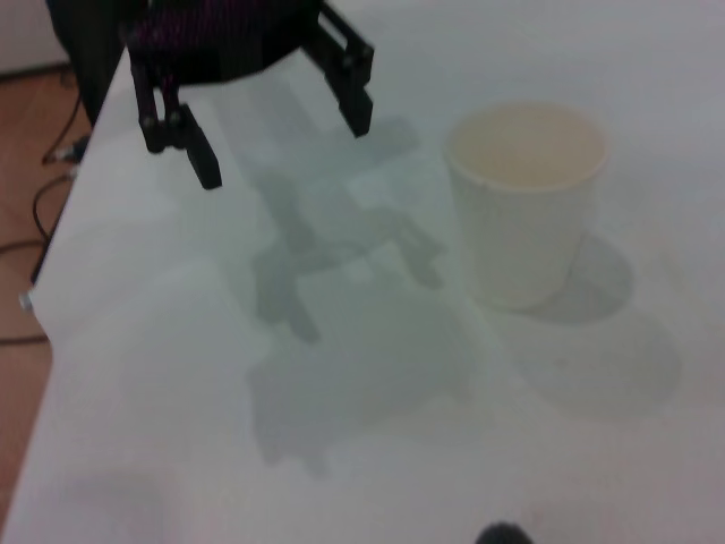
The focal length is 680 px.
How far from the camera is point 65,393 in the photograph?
33.6 cm

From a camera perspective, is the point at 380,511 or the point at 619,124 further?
the point at 619,124

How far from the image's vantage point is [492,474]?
0.954ft

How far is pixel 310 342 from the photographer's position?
34.8 cm

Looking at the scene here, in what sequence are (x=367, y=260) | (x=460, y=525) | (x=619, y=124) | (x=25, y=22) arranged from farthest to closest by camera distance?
(x=25, y=22)
(x=619, y=124)
(x=367, y=260)
(x=460, y=525)

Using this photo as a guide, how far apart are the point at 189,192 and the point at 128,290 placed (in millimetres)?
89

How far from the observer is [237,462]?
30.2 cm

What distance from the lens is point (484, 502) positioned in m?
0.28

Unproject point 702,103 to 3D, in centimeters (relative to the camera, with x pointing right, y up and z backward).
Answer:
(23.0, 11.7, -47.8)

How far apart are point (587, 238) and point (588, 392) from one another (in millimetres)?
107

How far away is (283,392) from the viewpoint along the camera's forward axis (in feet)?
1.07

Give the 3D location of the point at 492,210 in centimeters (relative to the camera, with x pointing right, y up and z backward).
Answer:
(5.4, 2.8, -30.4)

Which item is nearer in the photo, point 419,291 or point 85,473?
point 85,473

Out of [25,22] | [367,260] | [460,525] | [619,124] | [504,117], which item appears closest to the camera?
[460,525]

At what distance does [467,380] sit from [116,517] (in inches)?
6.47

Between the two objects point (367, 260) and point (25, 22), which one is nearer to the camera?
point (367, 260)

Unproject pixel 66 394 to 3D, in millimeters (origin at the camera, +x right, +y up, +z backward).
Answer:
(-147, -59, -336)

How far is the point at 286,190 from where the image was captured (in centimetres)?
44.0

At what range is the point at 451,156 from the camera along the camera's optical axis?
0.31m

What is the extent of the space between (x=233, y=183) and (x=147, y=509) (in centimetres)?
22.5

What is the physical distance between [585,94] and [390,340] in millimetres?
265

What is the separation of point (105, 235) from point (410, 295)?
19.3 cm

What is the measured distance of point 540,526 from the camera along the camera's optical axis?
0.897 ft
